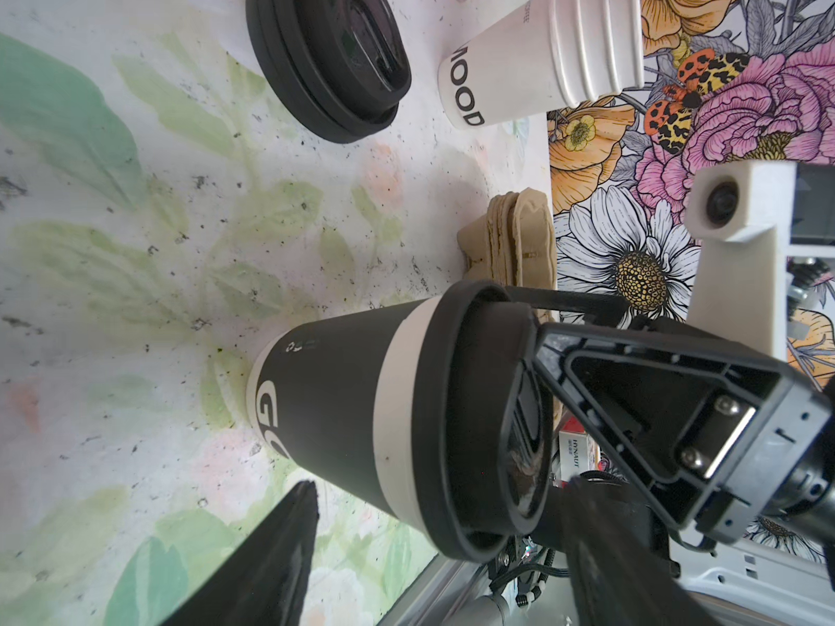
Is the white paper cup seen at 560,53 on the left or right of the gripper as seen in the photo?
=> right
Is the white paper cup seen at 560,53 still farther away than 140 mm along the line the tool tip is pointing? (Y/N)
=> Y
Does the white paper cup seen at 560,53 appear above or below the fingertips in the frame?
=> above
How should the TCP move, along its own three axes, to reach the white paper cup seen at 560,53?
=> 87 mm to the right, 125 mm up, 248 mm forward
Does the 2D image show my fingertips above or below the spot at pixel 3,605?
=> above
